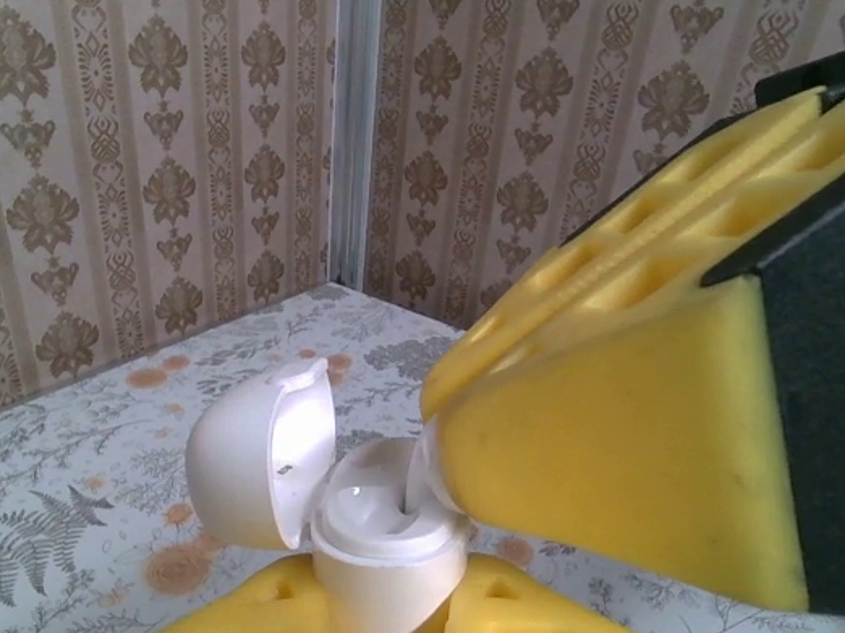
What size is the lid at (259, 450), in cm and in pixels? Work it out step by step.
True size ≈ 2.2 cm
Opposite edges: (259, 376), (259, 548)
Size in the image = 548 - 376 = 172 px
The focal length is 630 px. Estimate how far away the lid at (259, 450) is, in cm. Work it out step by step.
Depth = focal length * true size / size in the image = 630 * 2.2 / 172 = 8.1 cm
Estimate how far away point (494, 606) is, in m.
0.07
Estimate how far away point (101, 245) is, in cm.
64.7
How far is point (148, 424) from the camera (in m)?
0.58
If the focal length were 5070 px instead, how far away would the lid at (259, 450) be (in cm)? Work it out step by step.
Depth = focal length * true size / size in the image = 5070 * 2.2 / 172 = 64.8 cm
